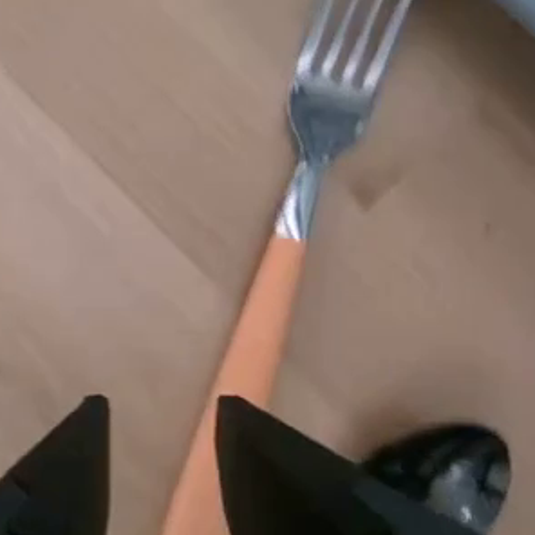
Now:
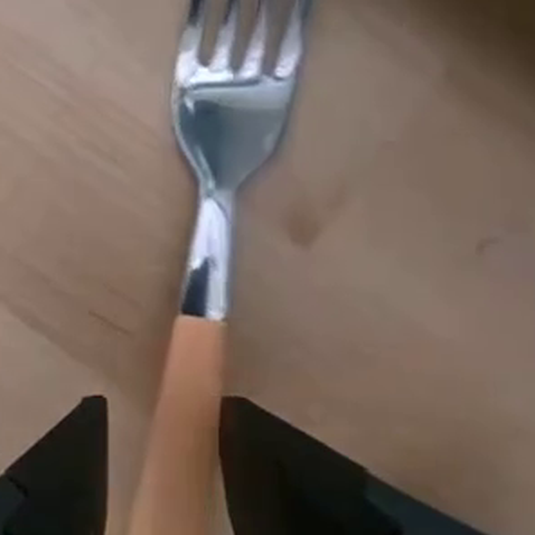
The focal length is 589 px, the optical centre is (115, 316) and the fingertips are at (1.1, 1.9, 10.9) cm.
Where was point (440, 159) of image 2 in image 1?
[467, 164]
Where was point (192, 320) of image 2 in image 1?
[282, 239]
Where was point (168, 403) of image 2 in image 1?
[256, 300]
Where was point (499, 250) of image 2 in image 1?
[498, 235]
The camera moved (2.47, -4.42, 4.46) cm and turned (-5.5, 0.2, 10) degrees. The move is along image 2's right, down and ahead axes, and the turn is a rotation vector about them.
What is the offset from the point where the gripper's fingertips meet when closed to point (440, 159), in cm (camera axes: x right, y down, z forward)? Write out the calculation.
Match in image 1: (467, 164)
Lens distortion: small
Corrected for the turn = (467, 164) rotated by (5.5, -0.2, -10) degrees = (439, 41)
Shift in y = 41 - 159 = -118 px
Pixels from centre = 41 - 316 = -275 px
Depth = (focal length × move down - pixels from centre × move ahead) / shift = (589 × (-4.42) - (-275) × 4.46) / (-118) = (-2603.38 - (-1226.5)) / (-118) = -1376.88 / (-118) = 11.7 cm
Right of the camera = (x - centre x) × depth / focal length = (440 - 115) × 11.7 / 589 = 6.5 cm
Down from the camera = (y - centre y) × depth / focal length = (159 - 316) × 11.7 / 589 = -3.1 cm
From the fingertips = (right, down, depth) - fingertips = (6.5, -3.1, 11.7) - (1.1, 1.9, 10.9) = (5.4, -5.0, 0.8) cm
If I closed now, would that point be between the fingertips? no
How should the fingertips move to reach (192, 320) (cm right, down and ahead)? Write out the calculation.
Match in image 1: (282, 239)
Lens distortion: small
Corrected for the turn = (282, 239) rotated by (5.5, -0.2, -10) degrees = (262, 153)
Shift in y = 153 - 320 = -167 px
Pixels from centre = 153 - 316 = -163 px
Depth = (focal length × move down - pixels from centre × move ahead) / shift = (589 × (-4.42) - (-163) × 4.46) / (-167) = (-2603.38 - (-726.98)) / (-167) = -1876.4 / (-167) = 11.2 cm
Right of the camera = (x - centre x) × depth / focal length = (192 - 115) × 11.2 / 589 = 1.5 cm
Down from the camera = (y - centre y) × depth / focal length = (320 - 316) × 11.2 / 589 = 0.1 cm
From the fingertips = (right, down, depth) - fingertips = (1.5, 0.1, 11.2) - (1.1, 1.9, 10.9) = (0.4, -1.8, 0.3) cm
If I closed now, would that point be between the fingertips? maybe
